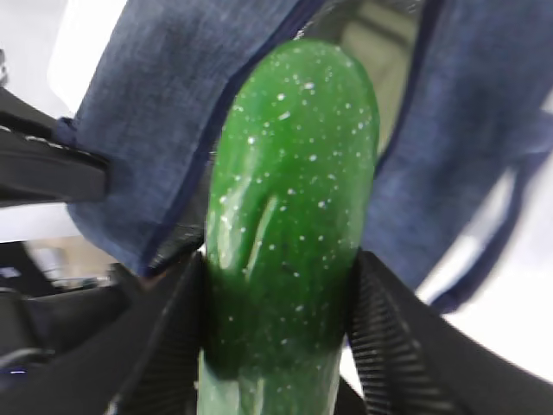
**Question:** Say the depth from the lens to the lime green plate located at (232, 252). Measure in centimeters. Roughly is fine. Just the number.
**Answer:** No lime green plate in view.

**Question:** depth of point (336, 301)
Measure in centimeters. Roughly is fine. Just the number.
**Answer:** 11

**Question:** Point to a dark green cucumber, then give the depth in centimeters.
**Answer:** (289, 199), 10 cm

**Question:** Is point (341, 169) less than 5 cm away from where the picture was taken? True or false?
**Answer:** False.

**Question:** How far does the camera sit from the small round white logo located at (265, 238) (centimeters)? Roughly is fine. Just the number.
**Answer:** No small round white logo in view.

